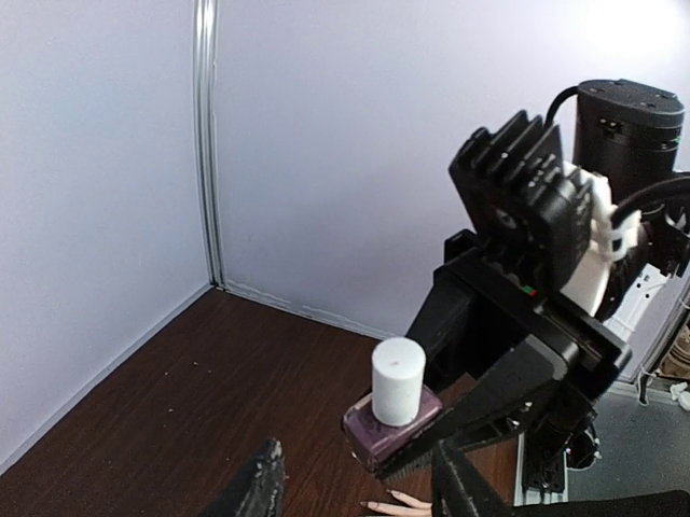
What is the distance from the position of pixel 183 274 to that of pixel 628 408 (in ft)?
3.241

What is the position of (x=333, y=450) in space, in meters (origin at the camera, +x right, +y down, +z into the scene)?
(-0.031, 0.265, 0.487)

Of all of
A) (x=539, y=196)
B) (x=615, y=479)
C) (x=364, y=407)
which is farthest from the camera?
(x=615, y=479)

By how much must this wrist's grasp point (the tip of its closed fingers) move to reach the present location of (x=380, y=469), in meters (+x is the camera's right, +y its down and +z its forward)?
(0.008, 0.022, 0.029)

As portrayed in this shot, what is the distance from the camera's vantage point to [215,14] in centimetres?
57.8

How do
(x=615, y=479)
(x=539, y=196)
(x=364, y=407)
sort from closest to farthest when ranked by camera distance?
(x=539, y=196) → (x=364, y=407) → (x=615, y=479)

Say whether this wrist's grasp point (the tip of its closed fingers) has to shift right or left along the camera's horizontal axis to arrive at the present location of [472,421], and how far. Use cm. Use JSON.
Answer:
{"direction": "right", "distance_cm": 4.2}

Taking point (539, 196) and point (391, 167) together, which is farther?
point (391, 167)

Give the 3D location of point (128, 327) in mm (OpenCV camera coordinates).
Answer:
(-450, 116, 623)

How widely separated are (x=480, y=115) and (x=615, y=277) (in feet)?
1.444

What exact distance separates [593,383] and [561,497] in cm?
45.7

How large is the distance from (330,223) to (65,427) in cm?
61.6

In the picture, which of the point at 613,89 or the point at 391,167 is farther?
the point at 391,167

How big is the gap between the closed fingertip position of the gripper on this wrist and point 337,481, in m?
0.423

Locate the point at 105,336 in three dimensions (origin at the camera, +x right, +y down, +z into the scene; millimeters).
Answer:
(-469, 126, 566)

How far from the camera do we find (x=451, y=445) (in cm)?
8.4

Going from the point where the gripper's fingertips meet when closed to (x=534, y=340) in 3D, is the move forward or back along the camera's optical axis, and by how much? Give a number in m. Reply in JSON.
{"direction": "forward", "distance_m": 0.028}

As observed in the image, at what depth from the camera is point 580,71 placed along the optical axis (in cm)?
42.5

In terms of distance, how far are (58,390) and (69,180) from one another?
0.356 metres

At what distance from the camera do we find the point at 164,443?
1.490ft

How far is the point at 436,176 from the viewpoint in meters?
0.586

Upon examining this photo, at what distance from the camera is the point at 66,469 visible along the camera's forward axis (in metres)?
0.370

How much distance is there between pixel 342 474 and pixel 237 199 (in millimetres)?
582

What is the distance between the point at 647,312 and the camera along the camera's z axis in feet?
1.796

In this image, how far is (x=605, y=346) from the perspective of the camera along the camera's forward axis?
0.116m

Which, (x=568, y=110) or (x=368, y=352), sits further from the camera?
(x=368, y=352)

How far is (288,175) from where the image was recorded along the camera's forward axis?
68.5cm
